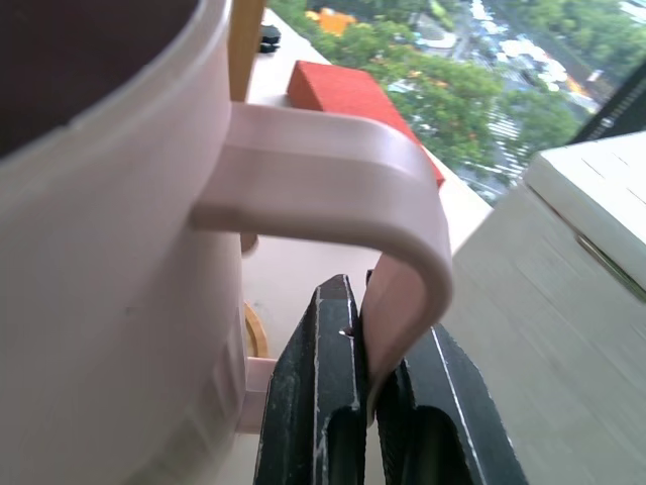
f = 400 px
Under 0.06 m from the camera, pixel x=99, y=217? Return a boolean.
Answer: True
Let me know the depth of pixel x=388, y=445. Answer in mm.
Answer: Estimated at 67 mm.
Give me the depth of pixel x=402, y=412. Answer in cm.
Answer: I'd say 6.2 cm.
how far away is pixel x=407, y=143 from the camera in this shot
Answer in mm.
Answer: I'd estimate 64 mm.
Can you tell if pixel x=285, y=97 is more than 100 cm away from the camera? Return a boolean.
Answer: False
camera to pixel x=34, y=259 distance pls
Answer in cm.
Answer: Estimated at 4.3 cm.
